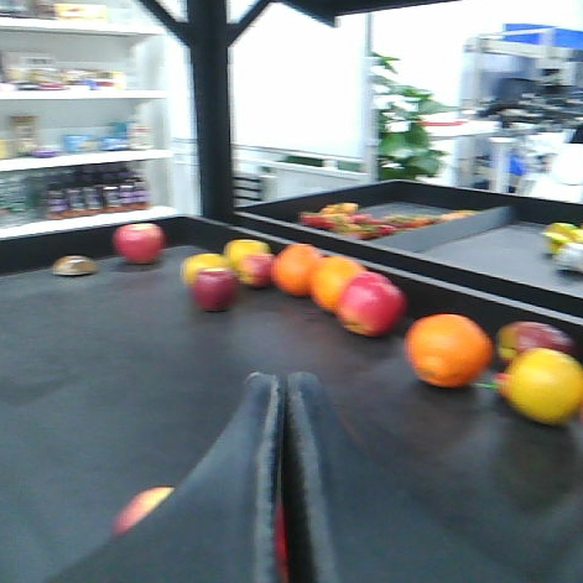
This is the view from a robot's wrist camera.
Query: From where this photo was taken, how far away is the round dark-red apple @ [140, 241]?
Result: 127.6 cm.
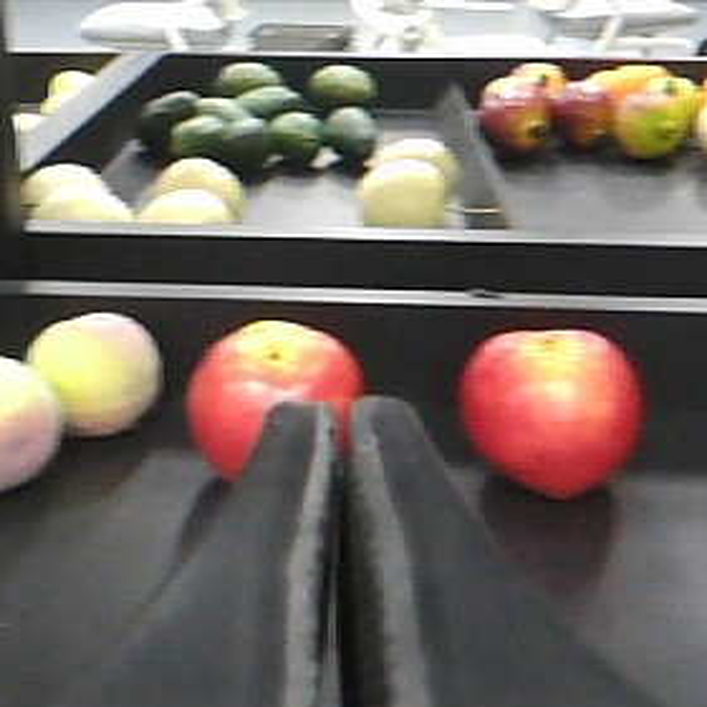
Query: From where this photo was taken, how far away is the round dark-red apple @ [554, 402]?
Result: 66.9 cm.
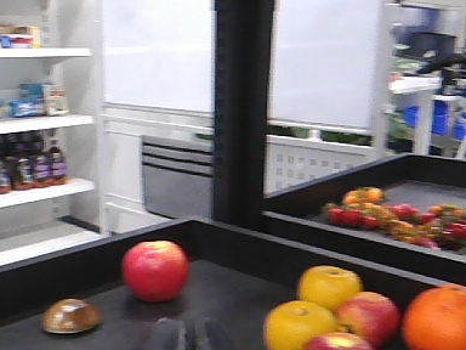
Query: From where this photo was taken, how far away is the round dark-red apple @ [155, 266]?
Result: 85.3 cm.
